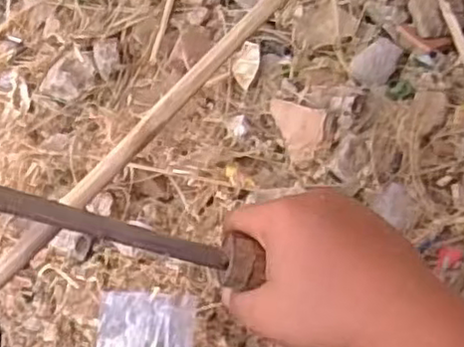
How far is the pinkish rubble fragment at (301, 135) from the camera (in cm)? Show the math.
Edge pixels: (297, 103), (297, 163)
True span ≈ 7.8 cm
Apparent span = 163 − 103 = 60 px
Focal length ≈ 680 px
Distance from the camera = focal length × true span ÷ apparent span = 680 × 7.8 ÷ 60 = 88.4 cm
